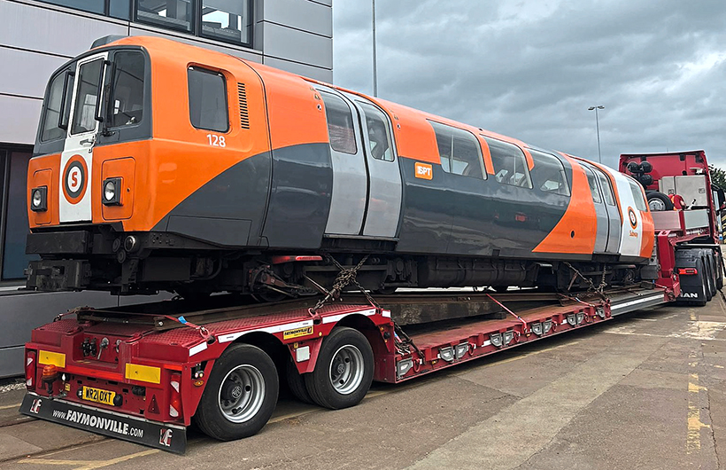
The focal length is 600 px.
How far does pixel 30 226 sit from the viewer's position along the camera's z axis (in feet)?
20.1

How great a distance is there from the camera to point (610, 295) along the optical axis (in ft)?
43.3

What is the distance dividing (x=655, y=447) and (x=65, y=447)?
5188 mm

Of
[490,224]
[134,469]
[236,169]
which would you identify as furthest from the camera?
[490,224]

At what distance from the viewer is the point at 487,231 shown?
888 centimetres

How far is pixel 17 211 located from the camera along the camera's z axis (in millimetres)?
9008

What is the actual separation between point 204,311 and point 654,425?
4.58m

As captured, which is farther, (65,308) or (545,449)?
(65,308)

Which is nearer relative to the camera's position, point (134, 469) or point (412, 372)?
point (134, 469)

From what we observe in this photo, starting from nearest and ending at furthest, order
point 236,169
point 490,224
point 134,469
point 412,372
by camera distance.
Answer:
1. point 134,469
2. point 236,169
3. point 412,372
4. point 490,224

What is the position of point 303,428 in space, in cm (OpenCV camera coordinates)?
(-58, 187, 580)

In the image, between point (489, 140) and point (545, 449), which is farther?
point (489, 140)

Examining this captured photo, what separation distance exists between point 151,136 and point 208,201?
73cm

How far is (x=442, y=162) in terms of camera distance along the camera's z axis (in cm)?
818

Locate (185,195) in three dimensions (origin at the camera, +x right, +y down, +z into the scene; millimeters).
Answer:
(-1539, -342, 5211)

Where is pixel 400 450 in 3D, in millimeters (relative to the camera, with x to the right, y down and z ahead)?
(322, 1848, 5152)

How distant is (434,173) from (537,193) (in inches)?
116

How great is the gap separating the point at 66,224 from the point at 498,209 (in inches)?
233

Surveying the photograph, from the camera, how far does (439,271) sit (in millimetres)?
8625

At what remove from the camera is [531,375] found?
820 centimetres

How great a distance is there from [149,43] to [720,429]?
6.53 meters

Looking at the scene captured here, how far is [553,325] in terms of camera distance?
34.7 feet

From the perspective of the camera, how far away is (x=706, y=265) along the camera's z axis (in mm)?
16781
